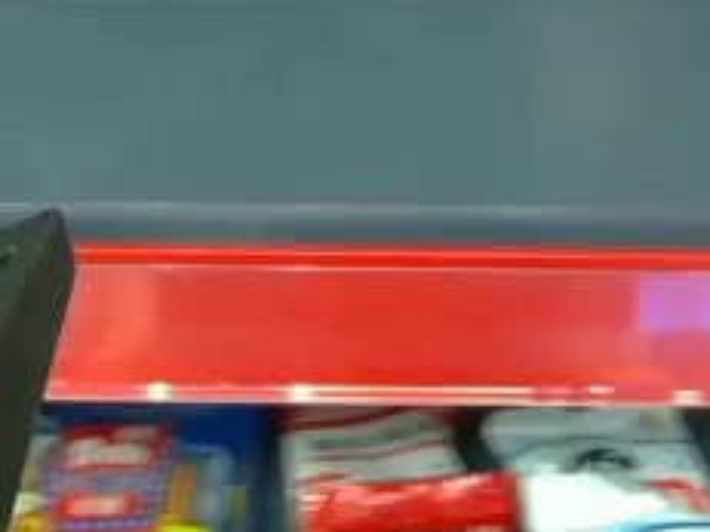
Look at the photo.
Looking at point 238,296 and the shelf at 330,66, the one further back is the shelf at 330,66.
Comparing point 311,425 with point 505,253, the nearer to the camera is point 505,253.
The picture puts point 198,207 at a depth of 22.1 cm.
In this image, the depth of point 75,450 is roughly 56.0 cm.
From the lens, point 484,158 is about 23.2 cm away.
Measured from the camera, point 118,201 is 22.4 cm away.
Straight-line distance, the shelf at 330,66 to point 198,207: 6.4 cm.
